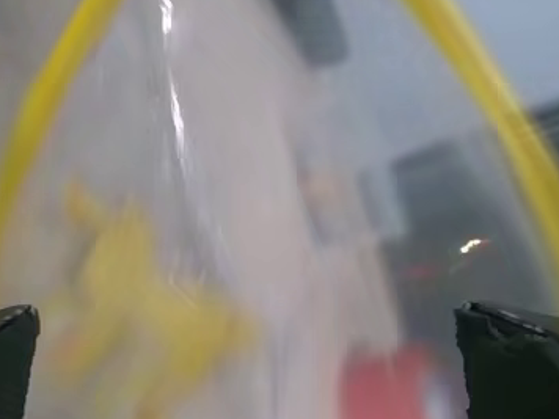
Comparing how far the spot at pixel <173, 65> and the spot at pixel <310, 325> are from the camera, the nearer is the spot at pixel <173, 65>.
The Euclidean distance from the spot at pixel <324, 346> to the spot at pixel <328, 231> measures 10 centimeters.
Along the camera's viewing axis, the spot at pixel <295, 204> is 39 centimeters out.
The Euclidean distance from the spot at pixel <173, 65> to the spot at pixel <113, 261> measures 12 centimeters.
The depth at the spot at pixel <113, 261> is 17 centimeters.
The camera's distance to the spot at pixel <135, 272> comes out to 18 centimeters.
Seen from the camera, the spot at pixel <328, 231> lies at a depth of 42 centimeters.
Along the camera's viewing axis, the spot at pixel <324, 346> is 35 centimeters out.
